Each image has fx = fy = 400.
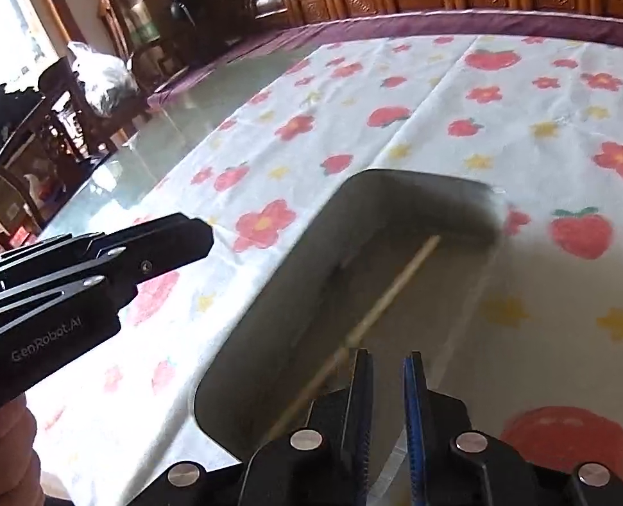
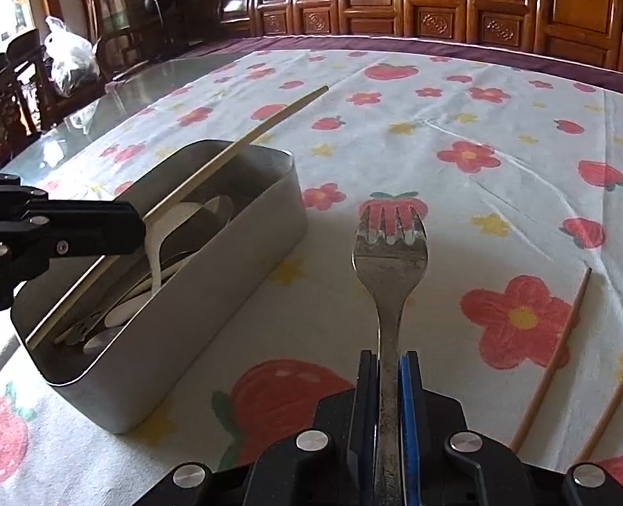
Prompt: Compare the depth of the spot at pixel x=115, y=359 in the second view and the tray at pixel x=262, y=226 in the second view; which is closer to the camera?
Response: Of the spot at pixel x=115, y=359 in the second view and the tray at pixel x=262, y=226 in the second view, nearest the camera position is the spot at pixel x=115, y=359 in the second view.

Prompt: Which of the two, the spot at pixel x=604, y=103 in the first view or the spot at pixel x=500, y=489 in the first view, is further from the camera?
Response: Between the spot at pixel x=604, y=103 in the first view and the spot at pixel x=500, y=489 in the first view, the object deeper in the scene is the spot at pixel x=604, y=103 in the first view.

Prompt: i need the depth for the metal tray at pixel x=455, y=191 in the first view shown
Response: The distance from the camera to the metal tray at pixel x=455, y=191 in the first view shown is 24.8 centimeters.

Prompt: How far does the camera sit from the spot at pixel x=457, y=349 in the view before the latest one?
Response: Judging by eye, the spot at pixel x=457, y=349 in the view before the latest one is 21.9 centimeters from the camera.

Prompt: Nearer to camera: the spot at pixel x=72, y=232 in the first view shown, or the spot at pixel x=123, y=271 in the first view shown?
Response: Of the spot at pixel x=72, y=232 in the first view shown and the spot at pixel x=123, y=271 in the first view shown, the shallower in depth is the spot at pixel x=123, y=271 in the first view shown.

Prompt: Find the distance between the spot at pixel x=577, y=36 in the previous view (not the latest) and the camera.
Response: The camera's distance to the spot at pixel x=577, y=36 in the previous view (not the latest) comes out to 67.6 centimeters.

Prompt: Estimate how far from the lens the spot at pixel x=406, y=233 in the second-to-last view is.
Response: The spot at pixel x=406, y=233 in the second-to-last view lies at roughly 29.6 centimeters from the camera.

